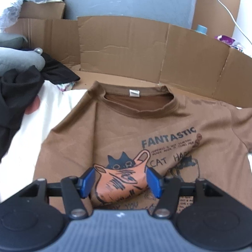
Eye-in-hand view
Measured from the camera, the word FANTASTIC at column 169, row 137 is 27.4 cm away.
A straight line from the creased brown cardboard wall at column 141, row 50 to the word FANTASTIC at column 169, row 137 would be 31.6 cm long.
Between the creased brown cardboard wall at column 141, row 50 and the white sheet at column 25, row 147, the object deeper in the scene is the creased brown cardboard wall.
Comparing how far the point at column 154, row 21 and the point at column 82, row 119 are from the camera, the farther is the point at column 154, row 21.
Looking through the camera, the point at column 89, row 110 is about 30.9 cm away.
